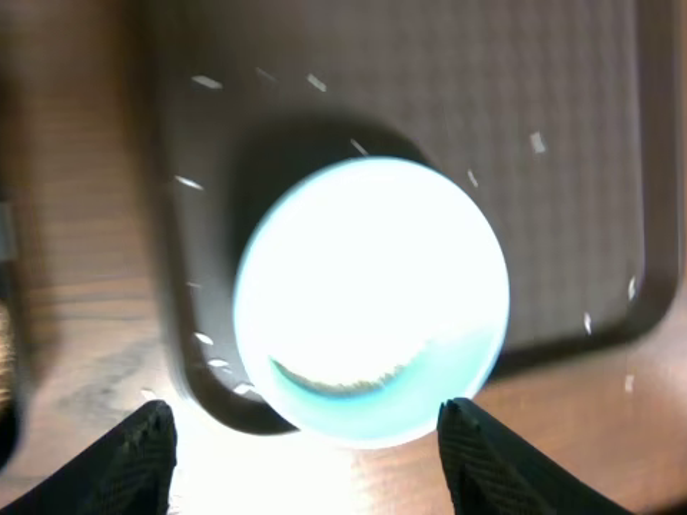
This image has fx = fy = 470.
Operator: how far do I still have to push forward to be even with the light-blue cup @ (x=372, y=245)
Robot: 5.0 in
Operator: Does aligning the hand with the light-blue cup @ (x=372, y=245) involve moving right?
Robot: Yes
